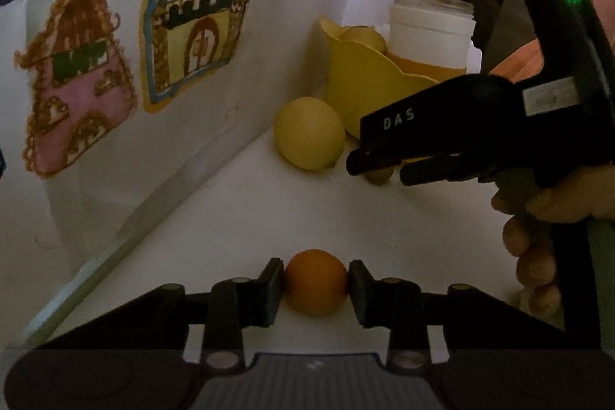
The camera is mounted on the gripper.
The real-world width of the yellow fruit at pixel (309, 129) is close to two inches.
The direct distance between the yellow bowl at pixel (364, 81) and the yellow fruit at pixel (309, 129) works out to three inches.
